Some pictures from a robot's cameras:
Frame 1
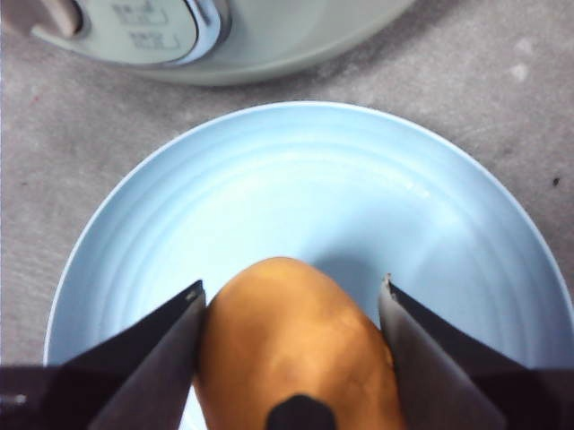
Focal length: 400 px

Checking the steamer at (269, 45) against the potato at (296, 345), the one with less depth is the potato.
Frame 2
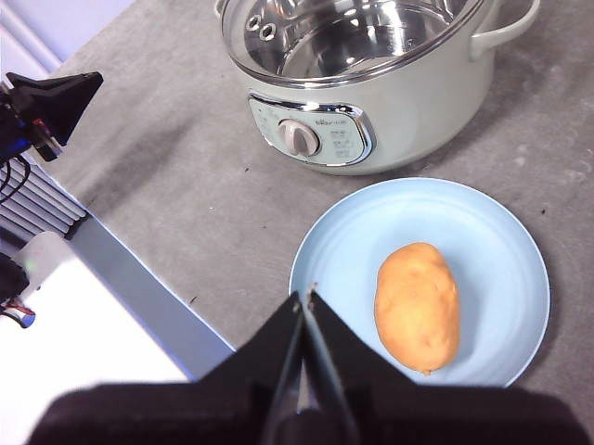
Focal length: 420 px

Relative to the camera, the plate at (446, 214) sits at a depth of 37.3 centimeters.
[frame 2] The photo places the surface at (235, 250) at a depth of 43.3 centimeters.
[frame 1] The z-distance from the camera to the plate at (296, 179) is 18.6 centimeters.
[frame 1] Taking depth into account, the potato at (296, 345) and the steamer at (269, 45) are 11.5 centimeters apart.
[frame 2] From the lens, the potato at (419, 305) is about 28.8 centimeters away.
